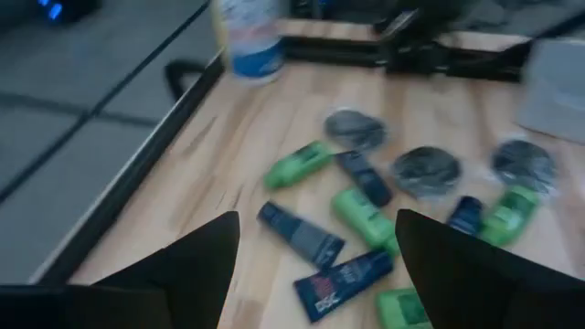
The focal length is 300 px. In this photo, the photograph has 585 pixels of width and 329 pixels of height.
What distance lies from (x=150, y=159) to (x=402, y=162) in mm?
368

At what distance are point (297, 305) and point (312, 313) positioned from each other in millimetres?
19

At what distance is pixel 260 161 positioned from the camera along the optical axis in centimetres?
44.0

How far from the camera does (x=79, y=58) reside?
2.503m

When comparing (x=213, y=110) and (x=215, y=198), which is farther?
(x=213, y=110)

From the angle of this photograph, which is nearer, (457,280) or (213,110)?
(457,280)

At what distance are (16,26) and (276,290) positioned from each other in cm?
413.2

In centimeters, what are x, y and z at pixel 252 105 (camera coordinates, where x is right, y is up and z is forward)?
(-7.4, 11.1, 52.9)

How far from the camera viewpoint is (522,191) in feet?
1.183

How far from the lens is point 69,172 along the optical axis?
163.9 centimetres

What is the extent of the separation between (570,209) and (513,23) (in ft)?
7.248

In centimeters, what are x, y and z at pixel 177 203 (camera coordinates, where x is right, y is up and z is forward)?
(-15.7, -4.8, 39.8)

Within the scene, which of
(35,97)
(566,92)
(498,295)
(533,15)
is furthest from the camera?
(35,97)

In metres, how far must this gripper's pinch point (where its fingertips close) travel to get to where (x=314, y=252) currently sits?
0.238

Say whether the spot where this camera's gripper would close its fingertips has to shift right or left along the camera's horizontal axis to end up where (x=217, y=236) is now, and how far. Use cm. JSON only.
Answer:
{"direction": "left", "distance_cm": 3.2}

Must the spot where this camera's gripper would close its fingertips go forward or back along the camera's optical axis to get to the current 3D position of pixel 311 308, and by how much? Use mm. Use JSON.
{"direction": "forward", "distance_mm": 188}

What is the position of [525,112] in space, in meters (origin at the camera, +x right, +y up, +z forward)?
(0.353, 0.084, 0.448)

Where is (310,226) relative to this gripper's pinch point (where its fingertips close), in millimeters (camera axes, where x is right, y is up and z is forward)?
(9, -50, 239)

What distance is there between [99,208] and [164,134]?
14.6 centimetres

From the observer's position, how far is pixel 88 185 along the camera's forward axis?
5.143 ft

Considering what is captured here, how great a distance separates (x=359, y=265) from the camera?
30.9 centimetres

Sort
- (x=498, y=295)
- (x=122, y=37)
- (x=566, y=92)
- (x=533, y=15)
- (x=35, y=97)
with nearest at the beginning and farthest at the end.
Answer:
1. (x=498, y=295)
2. (x=566, y=92)
3. (x=533, y=15)
4. (x=35, y=97)
5. (x=122, y=37)

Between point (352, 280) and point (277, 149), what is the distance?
22.6cm

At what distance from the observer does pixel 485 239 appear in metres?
0.330

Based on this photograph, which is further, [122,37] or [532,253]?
[122,37]

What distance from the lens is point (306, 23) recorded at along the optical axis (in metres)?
0.726

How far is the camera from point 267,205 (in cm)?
35.8
